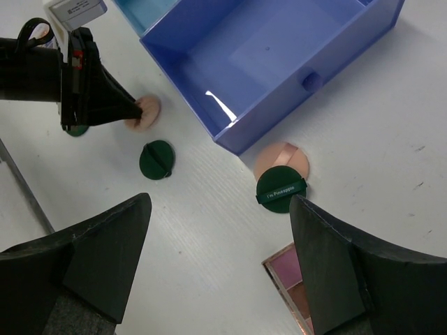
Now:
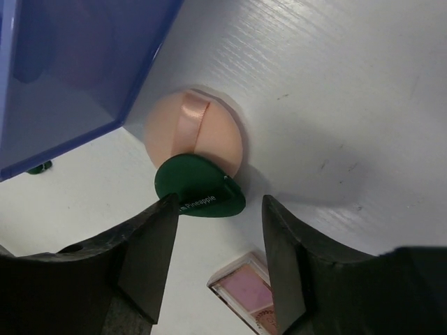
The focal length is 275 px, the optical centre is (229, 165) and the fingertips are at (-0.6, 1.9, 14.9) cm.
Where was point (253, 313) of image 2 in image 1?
[289, 289]
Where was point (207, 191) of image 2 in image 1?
[289, 183]
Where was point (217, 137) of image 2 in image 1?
[298, 163]
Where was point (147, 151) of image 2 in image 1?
[251, 170]
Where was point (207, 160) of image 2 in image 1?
[294, 169]
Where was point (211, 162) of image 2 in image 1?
[296, 171]
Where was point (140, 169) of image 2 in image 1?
[238, 182]
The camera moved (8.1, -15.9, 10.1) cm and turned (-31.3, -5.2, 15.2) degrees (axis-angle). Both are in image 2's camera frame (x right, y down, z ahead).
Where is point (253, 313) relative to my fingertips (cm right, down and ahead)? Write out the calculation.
In image 1: (289, 289)
Lens distortion: small
Without the rotation = (289, 289) rotated by (31.3, 5.2, -15.2) degrees = (321, 111)
Disparity in y = 111 - 313 = -202 px
Pixels from centre = 111 - 165 = -54 px
Depth = (focal length * move down - pixels from centre * move ahead) / disparity = (275 * (-15.9) - (-54) * 10.1) / (-202) = (-4372.5 - (-545.4)) / (-202) = -3827.1 / (-202) = 18.9 cm
Right of the camera = (x - centre x) * depth / focal length = (253 - 229) * 18.9 / 275 = 1.6 cm
Down from the camera = (y - centre y) * depth / focal length = (313 - 165) * 18.9 / 275 = 10.2 cm
Offset = (right, down, depth) - fingertips = (1.6, 10.2, 18.9) - (-0.6, 1.9, 14.9) = (2.2, 8.3, 4.0) cm
If I closed now, would that point be between the fingertips? no
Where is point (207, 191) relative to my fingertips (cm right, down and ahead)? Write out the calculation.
In image 1: (289, 183)
Lens distortion: small
Without the rotation = (289, 183) rotated by (31.3, 5.2, -15.2) degrees = (307, -3)
Disparity in y = -3 - 191 = -194 px
Pixels from centre = -3 - 165 = -168 px
Depth = (focal length * move down - pixels from centre * move ahead) / disparity = (275 * (-15.9) - (-168) * 10.1) / (-194) = (-4372.5 - (-1696.8)) / (-194) = -2675.7 / (-194) = 13.8 cm
Right of the camera = (x - centre x) * depth / focal length = (207 - 229) * 13.8 / 275 = -1.1 cm
Down from the camera = (y - centre y) * depth / focal length = (191 - 165) * 13.8 / 275 = 1.3 cm
Offset = (right, down, depth) - fingertips = (-1.1, 1.3, 13.8) - (-0.6, 1.9, 14.9) = (-0.5, -0.6, -1.1) cm
If I closed now, would that point be between the fingertips? maybe
